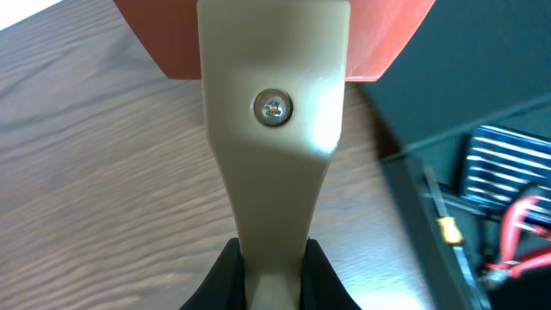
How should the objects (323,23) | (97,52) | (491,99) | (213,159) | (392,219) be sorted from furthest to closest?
1. (97,52)
2. (213,159)
3. (392,219)
4. (491,99)
5. (323,23)

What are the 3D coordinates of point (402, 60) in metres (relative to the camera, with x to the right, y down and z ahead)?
(0.107, -0.081, 0.238)

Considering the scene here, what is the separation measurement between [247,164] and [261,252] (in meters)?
0.028

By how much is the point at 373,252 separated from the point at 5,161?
0.419 meters

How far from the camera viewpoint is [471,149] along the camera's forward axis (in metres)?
0.251

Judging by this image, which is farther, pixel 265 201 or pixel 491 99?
pixel 491 99

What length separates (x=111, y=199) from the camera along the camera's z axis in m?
0.302

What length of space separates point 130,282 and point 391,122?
297mm

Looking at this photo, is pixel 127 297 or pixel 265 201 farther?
pixel 127 297

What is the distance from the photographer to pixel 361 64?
70 mm

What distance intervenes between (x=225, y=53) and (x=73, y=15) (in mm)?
385

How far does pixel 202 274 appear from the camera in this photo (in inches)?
11.17

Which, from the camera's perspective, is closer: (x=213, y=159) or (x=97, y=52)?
(x=213, y=159)

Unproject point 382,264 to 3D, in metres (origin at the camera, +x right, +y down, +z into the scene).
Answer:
(0.102, 0.106, 0.269)

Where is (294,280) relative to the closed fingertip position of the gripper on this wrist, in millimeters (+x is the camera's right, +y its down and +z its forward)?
(6, 4, -11)

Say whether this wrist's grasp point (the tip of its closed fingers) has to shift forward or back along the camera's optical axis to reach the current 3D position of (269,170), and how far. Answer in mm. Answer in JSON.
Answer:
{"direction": "back", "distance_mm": 24}

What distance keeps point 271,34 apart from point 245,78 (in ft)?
0.036

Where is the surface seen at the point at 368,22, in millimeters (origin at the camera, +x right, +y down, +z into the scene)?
(21, -31, 65)

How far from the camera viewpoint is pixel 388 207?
27.4 centimetres

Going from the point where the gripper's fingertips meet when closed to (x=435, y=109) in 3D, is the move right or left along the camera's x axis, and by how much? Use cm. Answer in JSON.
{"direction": "right", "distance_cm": 11.8}

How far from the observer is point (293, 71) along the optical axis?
6.3 cm

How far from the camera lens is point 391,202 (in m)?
0.275

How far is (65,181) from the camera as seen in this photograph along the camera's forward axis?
0.309 m

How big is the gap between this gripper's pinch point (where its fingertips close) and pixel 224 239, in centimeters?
20.4

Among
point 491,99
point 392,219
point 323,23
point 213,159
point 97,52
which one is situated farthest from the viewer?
point 97,52

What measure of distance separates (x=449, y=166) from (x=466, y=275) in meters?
0.096

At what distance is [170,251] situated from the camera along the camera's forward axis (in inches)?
11.39
